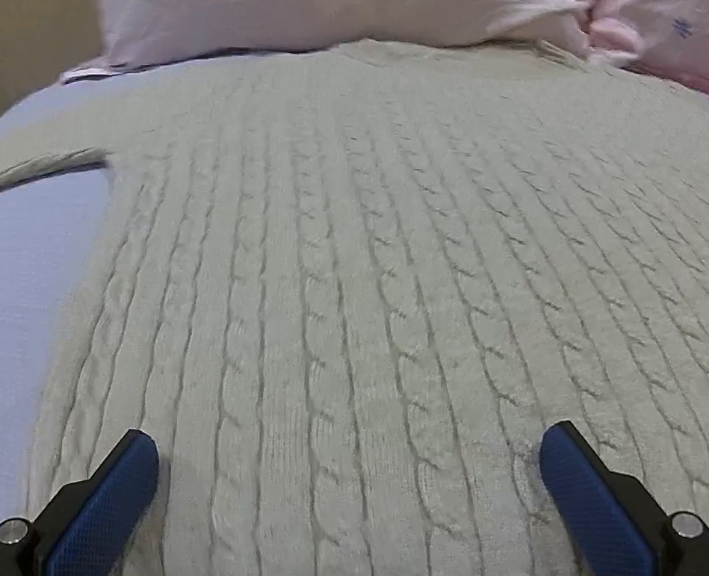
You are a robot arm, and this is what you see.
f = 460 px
**Question:** Depth reading at pixel (623, 270)?
**Answer:** 16.7 centimetres or so.

**Question:** Farther one, pixel (628, 112) or pixel (283, 522)?
**Answer:** Pixel (628, 112) is deeper.

**Question:** Could you check if pixel (210, 192) is closer to the camera than 9 centimetres?
**Answer:** no

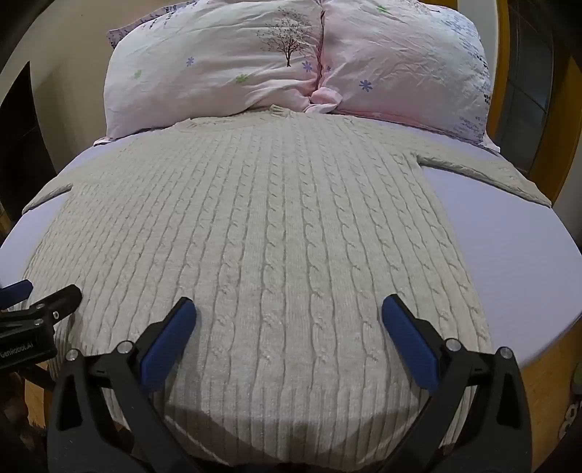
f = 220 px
**Question:** Depth reading at pixel (464, 241)?
**Answer:** 14.5 centimetres or so.

**Question:** Farther one, pixel (466, 318) or pixel (266, 87)?
**Answer:** Pixel (266, 87) is deeper.

**Question:** Could you check if pixel (439, 263) is closer to the camera than 20 centimetres?
**Answer:** yes

